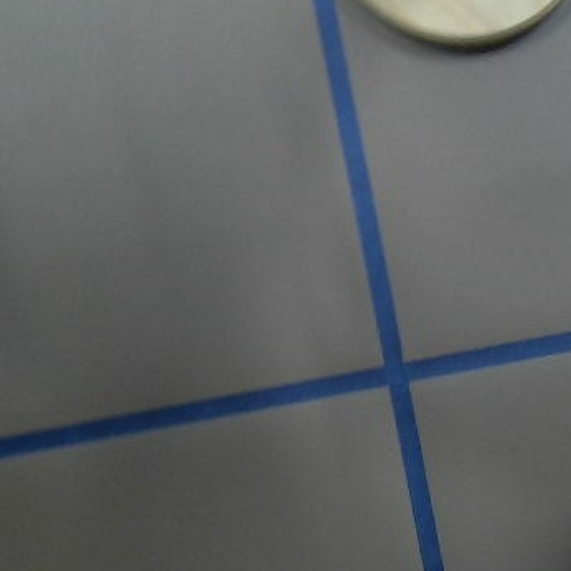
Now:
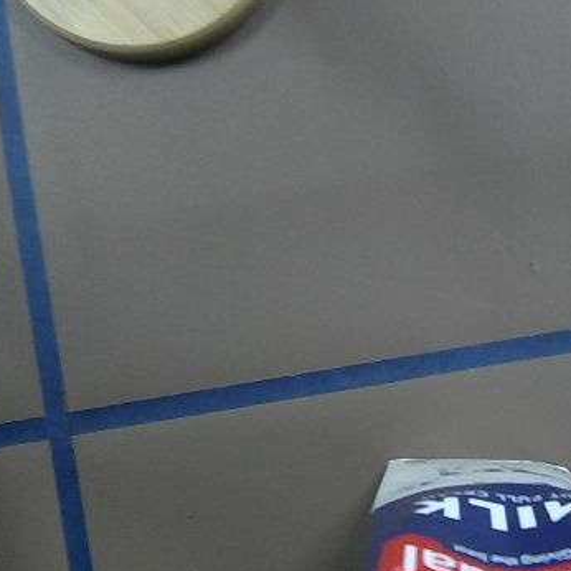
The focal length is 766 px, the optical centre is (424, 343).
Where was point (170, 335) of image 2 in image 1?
[493, 294]
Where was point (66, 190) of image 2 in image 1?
[398, 166]
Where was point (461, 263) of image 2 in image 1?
out of view
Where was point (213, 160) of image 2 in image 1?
[527, 139]
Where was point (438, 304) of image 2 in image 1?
out of view
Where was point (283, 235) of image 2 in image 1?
out of view
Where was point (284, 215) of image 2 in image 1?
out of view
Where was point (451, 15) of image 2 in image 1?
out of view
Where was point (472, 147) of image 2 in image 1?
out of view
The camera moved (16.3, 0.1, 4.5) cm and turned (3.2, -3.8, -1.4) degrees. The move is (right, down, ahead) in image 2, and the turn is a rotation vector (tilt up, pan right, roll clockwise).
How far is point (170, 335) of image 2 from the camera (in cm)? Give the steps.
Same point in image 1: (493, 294)
Lens distortion: small
Corrected for the turn = (493, 294) rotated by (-3.2, 3.8, 1.4) degrees = (545, 339)
Disparity in x = 545 - 170 = 375 px
Pixels from centre = 545 - 424 = 121 px
Depth = (focal length * move right - pixels from centre * move ahead) / disparity = (766 * 16.3 - 121 * 4.5) / 375 = (12485.8 - 544.5) / 375 = 11941.3 / 375 = 31.8 cm
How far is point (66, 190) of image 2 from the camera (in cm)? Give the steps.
Same point in image 1: (398, 166)
Lens distortion: small
Corrected for the turn = (398, 166) rotated by (-3.2, 3.8, 1.4) degrees = (453, 211)
Disparity in x = 453 - 66 = 387 px
Pixels from centre = 453 - 424 = 29 px
Depth = (focal length * move right - pixels from centre * move ahead) / disparity = (766 * 16.3 - 29 * 4.5) / 387 = (12485.8 - 130.5) / 387 = 12355.3 / 387 = 31.9 cm
